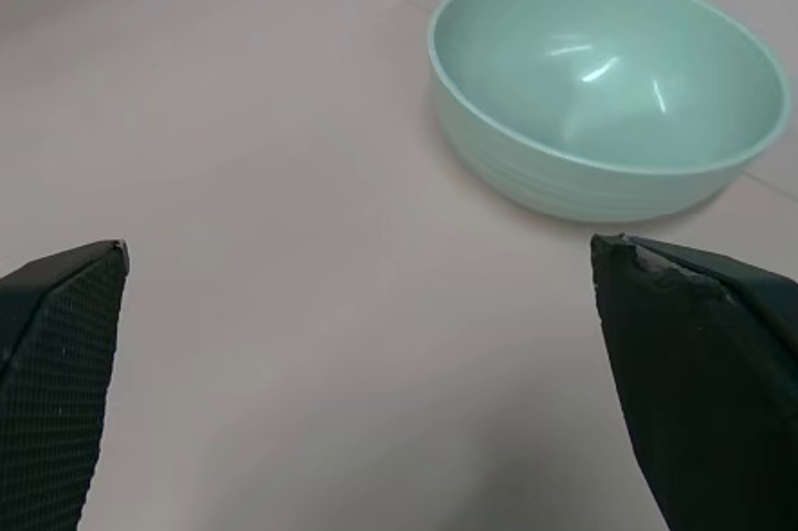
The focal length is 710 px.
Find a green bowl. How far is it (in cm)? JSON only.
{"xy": [604, 96], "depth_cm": 29.1}
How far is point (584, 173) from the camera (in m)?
0.221
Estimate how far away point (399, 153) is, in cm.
28.3
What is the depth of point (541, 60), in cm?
29.9
